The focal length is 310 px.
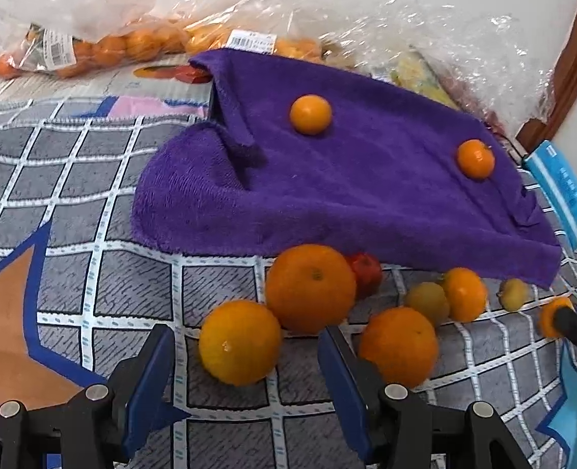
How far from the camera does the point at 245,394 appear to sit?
0.117m

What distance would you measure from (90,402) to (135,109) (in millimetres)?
231

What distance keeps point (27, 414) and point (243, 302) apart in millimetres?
89

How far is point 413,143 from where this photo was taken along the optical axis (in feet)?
0.963

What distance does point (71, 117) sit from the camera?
0.194 m

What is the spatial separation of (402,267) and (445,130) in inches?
9.21

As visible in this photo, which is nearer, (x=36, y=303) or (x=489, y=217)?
(x=36, y=303)

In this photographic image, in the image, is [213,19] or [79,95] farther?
[213,19]

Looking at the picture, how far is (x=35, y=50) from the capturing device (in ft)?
0.643

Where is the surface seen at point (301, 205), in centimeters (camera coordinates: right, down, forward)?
(0.6, -1.4, 14.7)

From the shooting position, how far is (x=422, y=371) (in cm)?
12.6

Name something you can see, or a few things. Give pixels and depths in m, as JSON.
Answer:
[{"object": "orange", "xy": [239, 341], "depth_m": 0.110}, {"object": "red fruit", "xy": [366, 272], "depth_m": 0.157}, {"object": "purple towel", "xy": [354, 183], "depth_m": 0.221}]

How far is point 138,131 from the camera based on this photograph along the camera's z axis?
0.668 ft

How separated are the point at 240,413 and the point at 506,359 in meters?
0.181

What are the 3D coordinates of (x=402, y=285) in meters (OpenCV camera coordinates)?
(0.069, 0.030, 0.179)

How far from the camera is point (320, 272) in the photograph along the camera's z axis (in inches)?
5.27

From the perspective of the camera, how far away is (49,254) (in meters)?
0.126

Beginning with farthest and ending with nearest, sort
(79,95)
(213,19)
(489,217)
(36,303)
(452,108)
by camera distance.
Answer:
(452,108)
(213,19)
(489,217)
(79,95)
(36,303)
